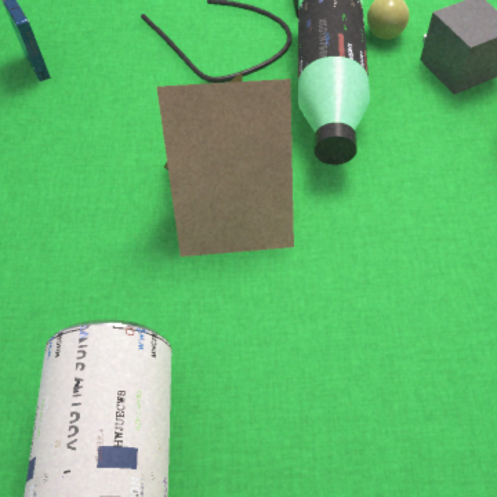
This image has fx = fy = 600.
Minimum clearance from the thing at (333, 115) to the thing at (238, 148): 2.4 cm
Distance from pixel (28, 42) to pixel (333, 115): 23.8 cm
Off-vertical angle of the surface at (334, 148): 0 degrees
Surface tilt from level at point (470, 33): 1 degree
